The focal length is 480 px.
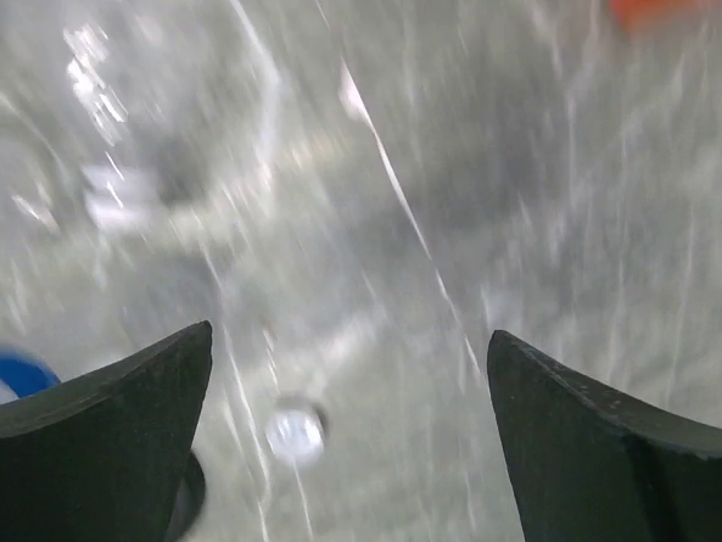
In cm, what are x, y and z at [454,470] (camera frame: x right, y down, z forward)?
(5.7, 12.1, 28.5)

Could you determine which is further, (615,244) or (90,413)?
(615,244)

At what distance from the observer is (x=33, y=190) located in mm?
256

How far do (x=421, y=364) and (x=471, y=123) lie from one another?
13.1 cm

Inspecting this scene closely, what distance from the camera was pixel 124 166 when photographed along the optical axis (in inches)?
9.82

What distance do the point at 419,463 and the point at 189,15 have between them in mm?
271

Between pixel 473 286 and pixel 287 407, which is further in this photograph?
pixel 287 407

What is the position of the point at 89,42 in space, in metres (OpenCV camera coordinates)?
(-0.132, -0.112, 0.235)

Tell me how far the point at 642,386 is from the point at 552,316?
69mm

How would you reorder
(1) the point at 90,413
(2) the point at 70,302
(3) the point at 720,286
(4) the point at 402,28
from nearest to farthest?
1. (1) the point at 90,413
2. (4) the point at 402,28
3. (3) the point at 720,286
4. (2) the point at 70,302

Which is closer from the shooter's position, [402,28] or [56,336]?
[402,28]

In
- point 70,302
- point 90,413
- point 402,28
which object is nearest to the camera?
point 90,413

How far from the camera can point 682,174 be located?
0.232 m

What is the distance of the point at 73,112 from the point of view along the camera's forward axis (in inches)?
9.60

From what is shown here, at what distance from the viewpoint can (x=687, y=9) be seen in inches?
8.38

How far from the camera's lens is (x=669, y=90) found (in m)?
0.222

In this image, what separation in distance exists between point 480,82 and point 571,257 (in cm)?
10.0

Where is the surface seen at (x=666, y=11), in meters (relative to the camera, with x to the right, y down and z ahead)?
(0.136, -0.116, 0.210)

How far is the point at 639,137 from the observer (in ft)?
0.750

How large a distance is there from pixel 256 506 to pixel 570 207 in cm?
25.9

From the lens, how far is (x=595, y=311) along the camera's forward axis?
253 millimetres

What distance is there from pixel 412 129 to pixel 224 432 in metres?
0.207

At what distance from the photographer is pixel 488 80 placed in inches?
8.93
